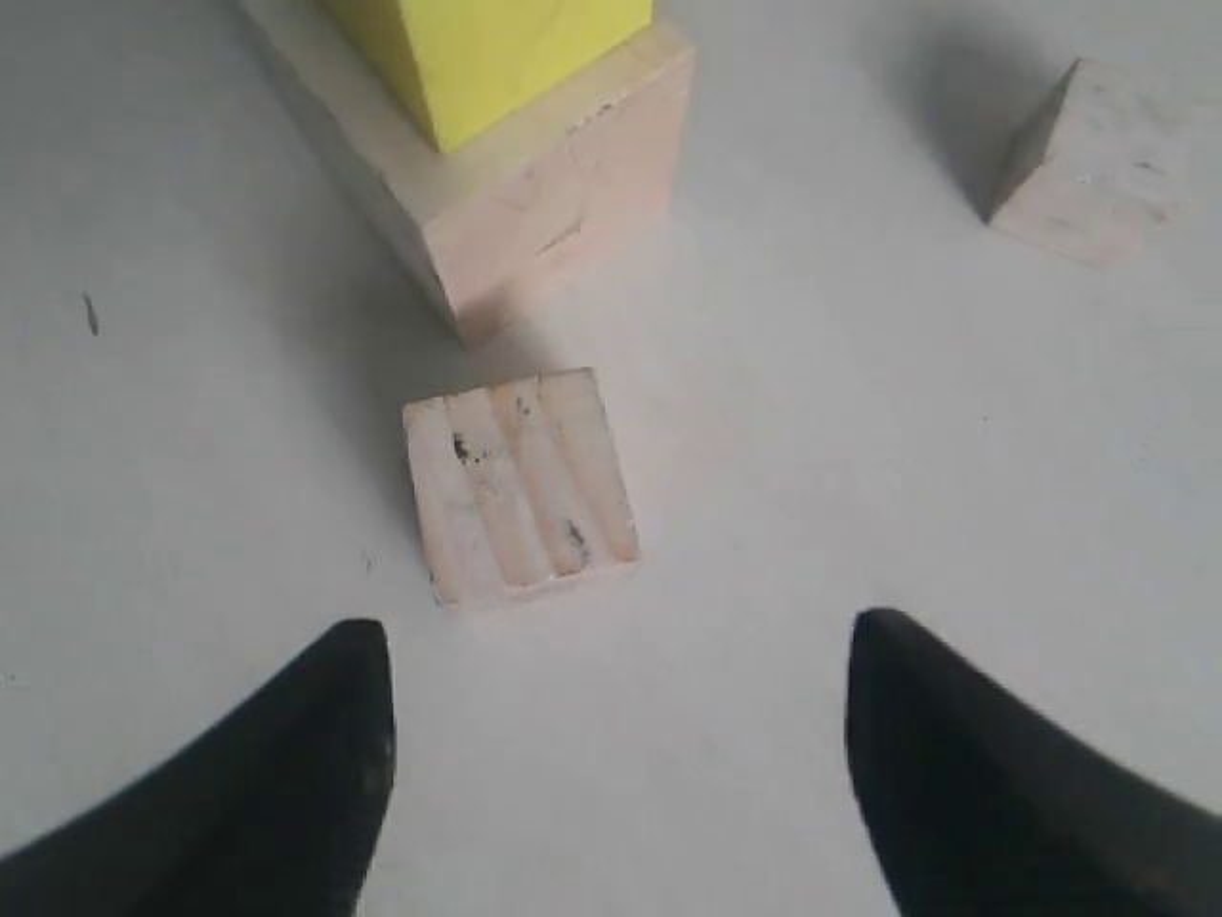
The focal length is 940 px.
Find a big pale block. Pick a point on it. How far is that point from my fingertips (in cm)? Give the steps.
Where the fingertips would meet: pixel (620, 686), depth ≈ 12.0 cm
Big pale block: pixel (516, 467), depth ≈ 22.7 cm
Ahead = object depth − fingertip depth = 22.7 − 12.0 = 10.7 cm
Right of the fingertips ≈ -2.4 cm
Down from the fingertips ≈ -2.3 cm
Distance = √(ahead² + right² + down²) = √(10.7² + (-2.4)² + (-2.3)²) = 11.2 cm
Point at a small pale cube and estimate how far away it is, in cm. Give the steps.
Position in the image: (1096, 170)
Edge pixels: (1019, 135), (1186, 195)
Size in the image = √((1186 − 1019)² + (195 − 135)²) = 177 px
True size ≈ 5.3 cm
Distance = focal length × true size ÷ size in the image = 940 × 5.3 ÷ 177 = 28.1 cm
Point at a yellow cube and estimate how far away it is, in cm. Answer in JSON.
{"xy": [461, 62], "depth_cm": 18.9}
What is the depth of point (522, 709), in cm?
25.9
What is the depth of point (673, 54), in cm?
22.3
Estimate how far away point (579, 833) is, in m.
0.250
